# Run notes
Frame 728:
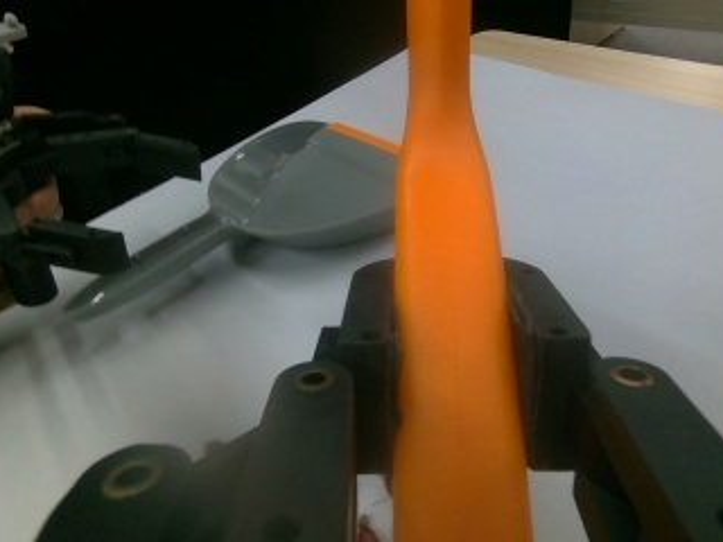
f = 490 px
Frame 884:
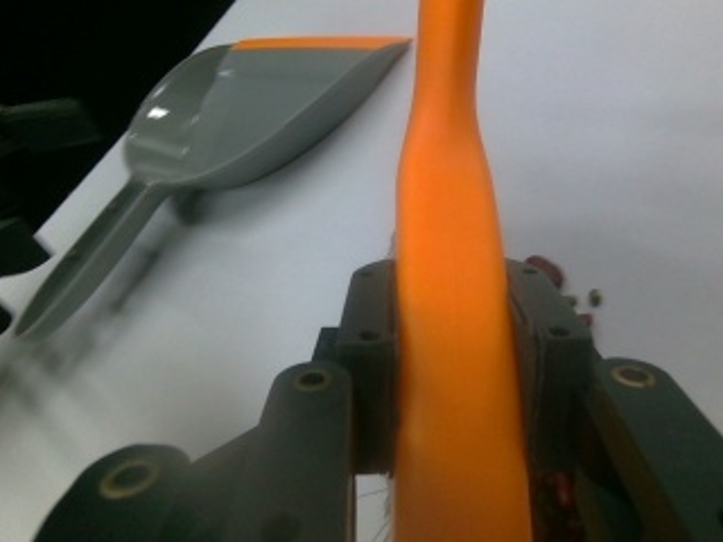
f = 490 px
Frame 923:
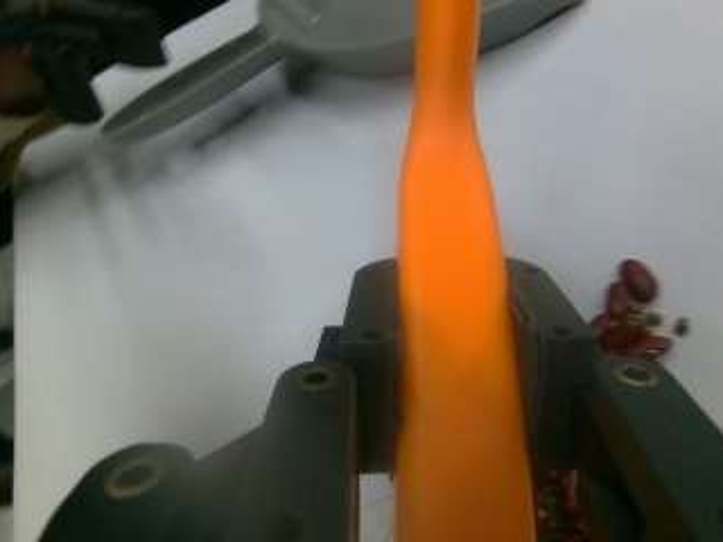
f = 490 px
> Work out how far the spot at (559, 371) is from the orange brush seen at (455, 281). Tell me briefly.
Roughly 0.023 m in a straight line.
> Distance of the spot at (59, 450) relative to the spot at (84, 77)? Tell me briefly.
Just about 0.191 m.
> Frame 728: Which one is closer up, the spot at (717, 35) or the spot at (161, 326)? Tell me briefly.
It looks like the spot at (161, 326) is nearer.
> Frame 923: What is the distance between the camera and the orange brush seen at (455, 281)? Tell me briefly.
Its depth is about 0.085 m.
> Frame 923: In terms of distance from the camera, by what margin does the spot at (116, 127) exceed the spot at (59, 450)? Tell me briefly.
About 0.055 m further away.
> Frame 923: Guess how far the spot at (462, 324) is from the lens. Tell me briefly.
Close to 0.082 m.
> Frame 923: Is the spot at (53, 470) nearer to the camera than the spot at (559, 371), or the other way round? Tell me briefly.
The spot at (559, 371) is in front.
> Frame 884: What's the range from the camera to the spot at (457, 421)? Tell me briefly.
Approximately 0.075 m.
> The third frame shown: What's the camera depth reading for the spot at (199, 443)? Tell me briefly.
The depth is 0.187 m.
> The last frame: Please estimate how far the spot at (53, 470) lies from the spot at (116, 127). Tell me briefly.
The distance is about 0.165 m.
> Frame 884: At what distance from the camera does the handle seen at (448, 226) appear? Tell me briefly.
0.088 m or so.
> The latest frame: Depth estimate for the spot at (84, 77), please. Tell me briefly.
Depth: 0.276 m.
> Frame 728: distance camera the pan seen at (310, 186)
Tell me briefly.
The depth is 0.389 m.
